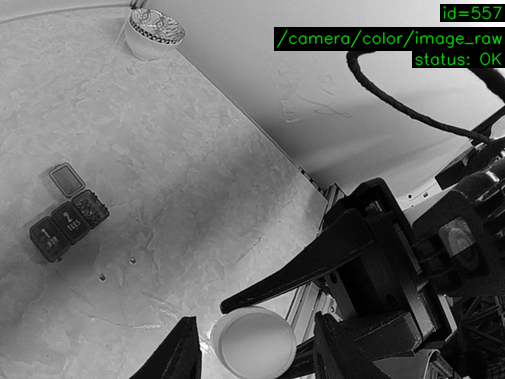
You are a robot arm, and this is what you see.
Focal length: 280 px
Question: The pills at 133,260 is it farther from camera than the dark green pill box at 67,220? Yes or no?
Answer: Yes.

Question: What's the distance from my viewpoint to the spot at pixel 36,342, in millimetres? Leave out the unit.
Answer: 173

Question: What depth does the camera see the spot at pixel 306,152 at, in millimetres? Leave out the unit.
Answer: 685

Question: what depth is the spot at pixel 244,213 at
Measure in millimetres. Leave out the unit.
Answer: 438

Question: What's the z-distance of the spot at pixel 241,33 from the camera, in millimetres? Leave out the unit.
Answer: 588

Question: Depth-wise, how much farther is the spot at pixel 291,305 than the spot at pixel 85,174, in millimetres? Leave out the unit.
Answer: 95

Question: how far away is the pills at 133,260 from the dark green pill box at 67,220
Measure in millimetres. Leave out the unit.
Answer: 88

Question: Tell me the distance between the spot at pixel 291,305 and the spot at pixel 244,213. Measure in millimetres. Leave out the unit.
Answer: 160

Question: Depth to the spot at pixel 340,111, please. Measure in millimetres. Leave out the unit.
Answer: 601

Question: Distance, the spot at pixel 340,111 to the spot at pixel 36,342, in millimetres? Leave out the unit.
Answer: 665

